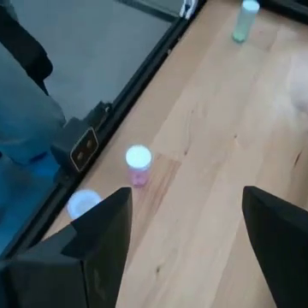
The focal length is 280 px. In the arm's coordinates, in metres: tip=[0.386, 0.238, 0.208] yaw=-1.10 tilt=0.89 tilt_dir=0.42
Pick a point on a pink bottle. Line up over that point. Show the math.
Pink bottle: at (138, 164)
Spot straight below the gripper: (163, 274)
Gap right in the picture ~ -0.030 m
Gap up in the picture ~ 0.095 m
Picture right, in the arm's axes = (cos(yaw), sin(yaw)) = (cos(-1.10), sin(-1.10)) = (0.454, -0.891)
Picture up, in the arm's axes = (-sin(yaw), cos(yaw)) = (0.891, 0.454)
Move = gap right * picture right + gap up * picture up = -0.030 * (0.454, -0.891) + 0.095 * (0.891, 0.454) = (0.071, 0.070) m
Goal = tip + move = (0.386, 0.238) + (0.071, 0.070) = (0.457, 0.308) m
Length of the move = sqrt(0.071**2 + 0.070**2) = 0.100 m
Lined up already (within 0.02 m)? 0.100 >= 0.02, so no
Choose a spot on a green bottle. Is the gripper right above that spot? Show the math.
Green bottle: at (244, 20)
Spot straight below the gripper: (163, 274)
Gap right in the picture ~ 0.123 m
Gap up in the picture ~ 0.363 m
Picture right, in the arm's axes = (cos(yaw), sin(yaw)) = (cos(-1.10), sin(-1.10)) = (0.454, -0.891)
Picture up, in the arm's axes = (-sin(yaw), cos(yaw)) = (0.891, 0.454)
Move = gap right * picture right + gap up * picture up = 0.123 * (0.454, -0.891) + 0.363 * (0.891, 0.454) = (0.379, 0.055) m
Goal = tip + move = (0.386, 0.238) + (0.379, 0.055) = (0.765, 0.293) m
Length of the move = sqrt(0.379**2 + 0.055**2) = 0.383 m
Lined up (within 0.02 m)? 0.383 >= 0.02, so no
